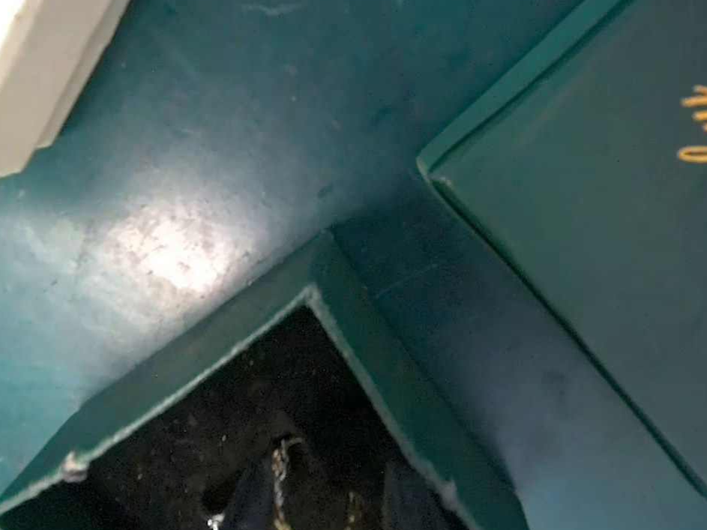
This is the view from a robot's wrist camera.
Work out which of point (437, 421) and point (678, 100) is closer to the camera. point (678, 100)
In this picture, how far from the camera is point (225, 381)? 0.117 metres
So how far is point (210, 306) from point (39, 360)? 0.047 metres
Find the distance between point (210, 306) and the camera. 0.120 metres
Along the viewing direction, how far away is point (39, 360)? 0.124 metres
